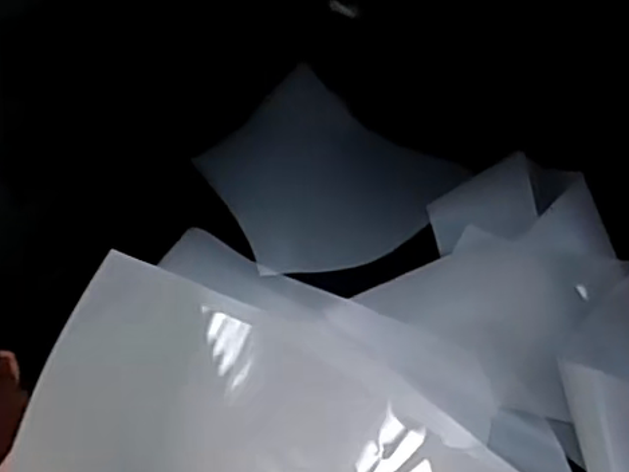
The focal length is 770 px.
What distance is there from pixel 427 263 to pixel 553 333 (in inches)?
6.30

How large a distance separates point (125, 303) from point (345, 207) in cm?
58.5

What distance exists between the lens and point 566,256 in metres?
0.89

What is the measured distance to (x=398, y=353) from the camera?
823 mm

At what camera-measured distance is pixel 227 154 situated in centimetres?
96.3

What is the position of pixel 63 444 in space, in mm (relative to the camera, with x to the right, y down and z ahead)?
(-119, 99, 364)

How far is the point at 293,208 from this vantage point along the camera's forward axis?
36.35 inches

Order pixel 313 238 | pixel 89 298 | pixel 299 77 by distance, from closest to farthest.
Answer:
pixel 89 298, pixel 313 238, pixel 299 77

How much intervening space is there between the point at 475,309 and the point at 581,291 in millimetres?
128

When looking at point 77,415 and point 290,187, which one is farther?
point 290,187

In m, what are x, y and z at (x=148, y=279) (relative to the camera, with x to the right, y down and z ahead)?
(-0.079, 0.021, 0.369)

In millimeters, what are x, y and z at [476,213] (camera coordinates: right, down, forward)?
(194, -26, 920)

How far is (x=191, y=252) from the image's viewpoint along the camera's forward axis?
2.782 feet

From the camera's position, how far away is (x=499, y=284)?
0.86 metres

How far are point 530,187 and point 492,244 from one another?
93 mm

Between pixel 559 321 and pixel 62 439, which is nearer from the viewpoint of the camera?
pixel 62 439

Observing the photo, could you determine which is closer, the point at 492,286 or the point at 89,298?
the point at 89,298

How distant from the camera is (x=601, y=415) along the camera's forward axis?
75.7cm

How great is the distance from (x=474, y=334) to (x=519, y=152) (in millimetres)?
283

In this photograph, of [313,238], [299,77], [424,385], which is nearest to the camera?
[424,385]

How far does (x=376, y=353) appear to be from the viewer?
32.38 inches

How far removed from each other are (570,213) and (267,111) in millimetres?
404

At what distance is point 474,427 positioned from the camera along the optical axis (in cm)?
77.2
